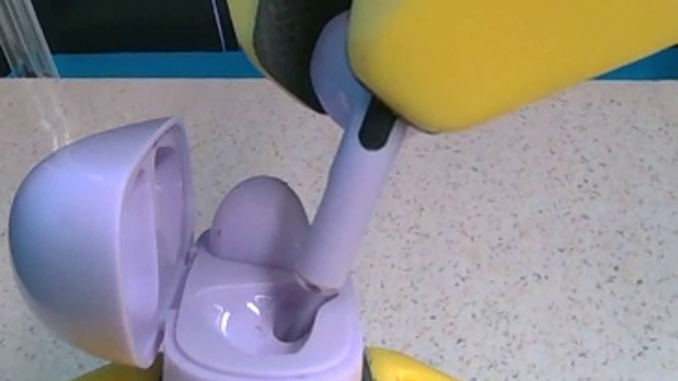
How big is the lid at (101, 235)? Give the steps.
Actual span ≈ 2.4 cm
Opposite edges: (101, 132), (101, 357)
Span in pixels = 357 - 132 = 225 px
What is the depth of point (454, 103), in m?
0.07
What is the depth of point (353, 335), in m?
0.07
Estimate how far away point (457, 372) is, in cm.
40.2
